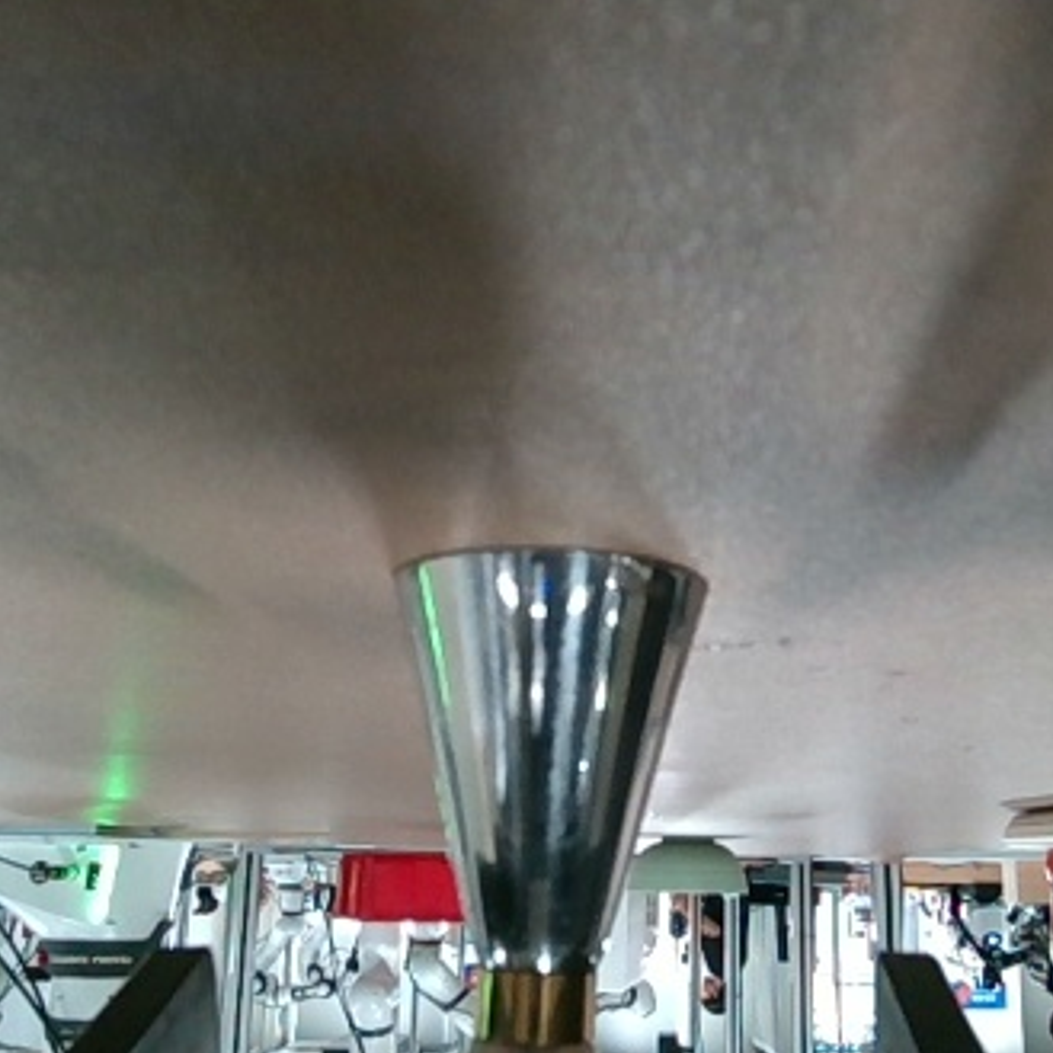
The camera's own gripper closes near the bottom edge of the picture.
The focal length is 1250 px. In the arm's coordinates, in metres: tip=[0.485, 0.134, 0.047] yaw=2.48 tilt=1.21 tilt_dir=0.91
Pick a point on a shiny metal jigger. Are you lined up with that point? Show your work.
Shiny metal jigger: pixel (536, 747)
Going straight down, the gripper lands at: (548, 613)
Offset right in the image ≈ 0.001 m
Offset up in the image ≈ 0.027 m (measured in the arm's xy plane; from this camera angle, the point appears below the landing spot)
Image right, in the arm's axes = (cos(yaw), sin(yaw)) = (cos(2.48), sin(2.48)) = (-0.789, 0.614)
Image up, in the arm's axes = (-sin(yaw), cos(yaw)) = (-0.614, -0.789)
Move = offset right × image right + offset up × image up = 0.001 × (-0.789, 0.614) + 0.027 × (-0.614, -0.789) = (-0.017, -0.021) m
Goal = tip + move = (0.485, 0.134) + (-0.017, -0.021) = (0.468, 0.113) m
Distance to move = √((-0.017)² + (-0.021)²) = 0.027 m
Lined up (within 0.02 m)? 0.027 ≥ 0.02, so no
